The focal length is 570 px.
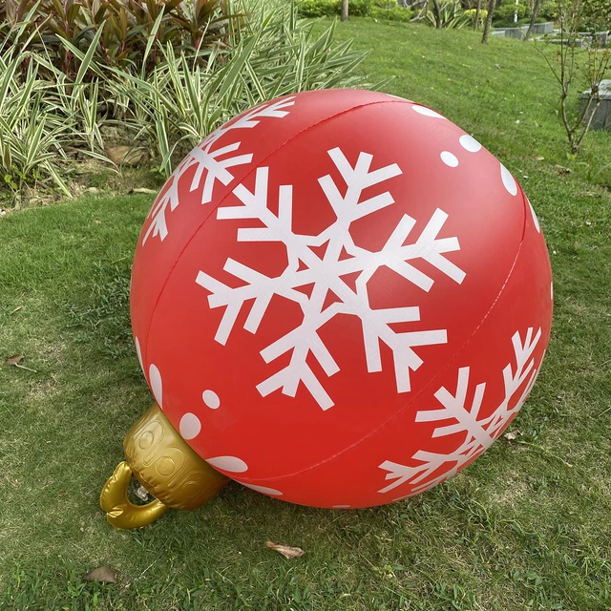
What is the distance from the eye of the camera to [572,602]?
6.97 ft

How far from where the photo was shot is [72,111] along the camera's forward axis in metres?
4.82

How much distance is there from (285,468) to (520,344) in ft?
2.77

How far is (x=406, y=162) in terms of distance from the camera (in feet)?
5.65

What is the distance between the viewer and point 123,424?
272 cm

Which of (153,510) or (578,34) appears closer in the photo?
(153,510)

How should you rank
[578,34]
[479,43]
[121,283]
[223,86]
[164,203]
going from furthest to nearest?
[479,43] > [578,34] > [223,86] > [121,283] > [164,203]

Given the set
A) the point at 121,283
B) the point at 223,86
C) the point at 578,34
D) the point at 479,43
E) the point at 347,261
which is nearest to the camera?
the point at 347,261

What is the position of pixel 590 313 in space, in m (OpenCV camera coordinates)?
(1.81, 0.05, 3.62)

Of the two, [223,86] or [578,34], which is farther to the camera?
[578,34]

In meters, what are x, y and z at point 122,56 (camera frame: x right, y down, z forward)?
(-1.59, -2.17, 4.96)

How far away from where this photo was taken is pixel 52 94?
5.05m

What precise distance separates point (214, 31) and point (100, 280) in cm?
313

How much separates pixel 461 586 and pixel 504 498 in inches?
19.5

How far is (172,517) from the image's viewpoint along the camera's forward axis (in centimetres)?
232

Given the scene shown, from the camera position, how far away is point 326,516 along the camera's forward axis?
93.5 inches

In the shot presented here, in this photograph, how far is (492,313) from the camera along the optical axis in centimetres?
171

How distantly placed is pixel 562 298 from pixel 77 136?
425 centimetres

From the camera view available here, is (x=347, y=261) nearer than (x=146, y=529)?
Yes

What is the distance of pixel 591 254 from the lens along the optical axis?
4184 millimetres

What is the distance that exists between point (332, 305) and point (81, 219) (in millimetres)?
3251

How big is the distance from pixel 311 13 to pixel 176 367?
1544 centimetres

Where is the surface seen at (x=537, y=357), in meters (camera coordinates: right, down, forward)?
(0.81, 0.18, 1.98)
